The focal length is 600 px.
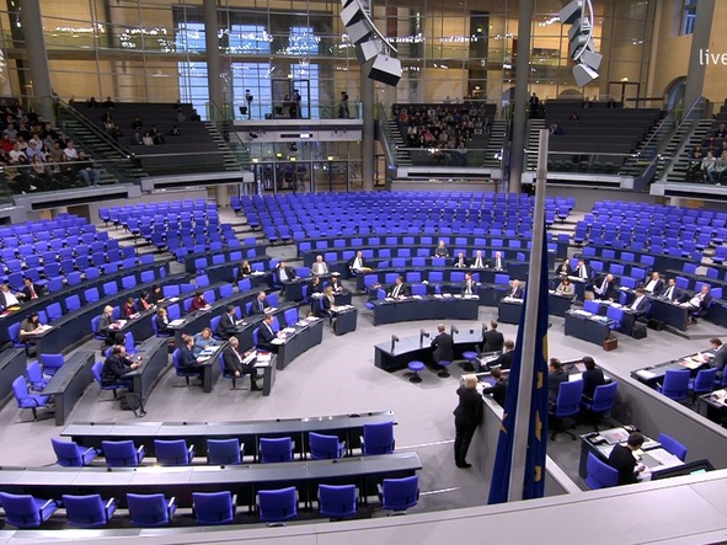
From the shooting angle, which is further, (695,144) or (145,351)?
(695,144)

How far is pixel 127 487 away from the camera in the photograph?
6964mm

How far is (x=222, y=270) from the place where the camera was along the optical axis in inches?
693

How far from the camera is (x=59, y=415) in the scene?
9.93m

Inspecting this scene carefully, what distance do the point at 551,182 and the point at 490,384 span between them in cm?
2066

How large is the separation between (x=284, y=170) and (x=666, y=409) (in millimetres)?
28267

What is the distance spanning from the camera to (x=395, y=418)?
9.41m

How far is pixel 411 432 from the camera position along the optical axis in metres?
9.72

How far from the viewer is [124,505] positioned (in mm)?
7233

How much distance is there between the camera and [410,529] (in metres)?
2.64

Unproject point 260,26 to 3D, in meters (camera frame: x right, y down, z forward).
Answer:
(-5.61, -13.37, 32.63)

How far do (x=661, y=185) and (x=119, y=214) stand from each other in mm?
21764

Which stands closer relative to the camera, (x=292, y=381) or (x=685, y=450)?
(x=685, y=450)

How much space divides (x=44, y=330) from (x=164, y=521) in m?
6.99

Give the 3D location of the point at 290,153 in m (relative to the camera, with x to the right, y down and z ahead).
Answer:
(-4.12, -6.80, 34.15)

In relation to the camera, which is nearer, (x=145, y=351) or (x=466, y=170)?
(x=145, y=351)

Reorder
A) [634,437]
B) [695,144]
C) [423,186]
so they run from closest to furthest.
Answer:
[634,437], [695,144], [423,186]

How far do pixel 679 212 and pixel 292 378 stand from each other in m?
18.0

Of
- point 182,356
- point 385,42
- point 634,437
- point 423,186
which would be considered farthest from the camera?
point 423,186

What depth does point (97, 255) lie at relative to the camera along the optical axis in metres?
17.5

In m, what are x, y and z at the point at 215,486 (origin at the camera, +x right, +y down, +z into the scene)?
(-1.72, 2.49, 7.00)

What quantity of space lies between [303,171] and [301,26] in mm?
7931

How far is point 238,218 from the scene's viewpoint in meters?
27.3
